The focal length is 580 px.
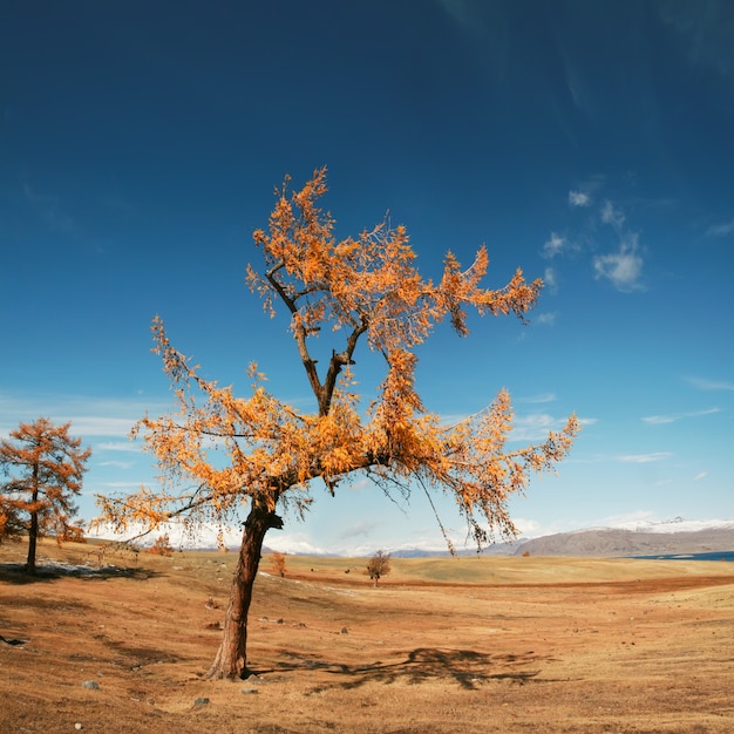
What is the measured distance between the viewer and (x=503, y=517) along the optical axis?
13195 millimetres

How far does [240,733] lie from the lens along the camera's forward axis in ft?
32.2

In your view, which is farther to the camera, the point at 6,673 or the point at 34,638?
the point at 34,638

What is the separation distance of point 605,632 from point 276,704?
22182 millimetres

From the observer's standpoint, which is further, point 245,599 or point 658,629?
point 658,629

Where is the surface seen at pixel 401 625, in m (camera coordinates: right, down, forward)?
(2.06, 15.42, 34.47)

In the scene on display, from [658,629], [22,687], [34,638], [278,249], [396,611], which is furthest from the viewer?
[396,611]

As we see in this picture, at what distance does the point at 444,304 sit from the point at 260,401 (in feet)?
18.5

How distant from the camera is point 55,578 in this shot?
3669 cm

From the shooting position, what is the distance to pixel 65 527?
36.2 m

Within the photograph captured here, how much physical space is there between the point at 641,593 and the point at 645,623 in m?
30.1

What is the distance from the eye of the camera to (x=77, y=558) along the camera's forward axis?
4569cm

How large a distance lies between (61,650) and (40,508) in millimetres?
20867

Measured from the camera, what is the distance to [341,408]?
1334 centimetres

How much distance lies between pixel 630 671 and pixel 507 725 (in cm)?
751

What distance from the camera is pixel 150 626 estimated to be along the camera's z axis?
26484mm

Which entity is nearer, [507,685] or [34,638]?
[507,685]

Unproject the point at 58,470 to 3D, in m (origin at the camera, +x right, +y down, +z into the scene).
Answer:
(-19.92, 6.69, 37.25)

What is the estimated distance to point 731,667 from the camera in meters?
15.0

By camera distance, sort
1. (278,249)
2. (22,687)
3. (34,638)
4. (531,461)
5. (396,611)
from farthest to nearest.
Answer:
(396,611)
(34,638)
(278,249)
(531,461)
(22,687)

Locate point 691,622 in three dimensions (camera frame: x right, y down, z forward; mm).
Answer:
(16507, 12985, 29422)

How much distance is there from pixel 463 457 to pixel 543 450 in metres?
1.81

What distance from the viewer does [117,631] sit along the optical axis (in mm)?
24031
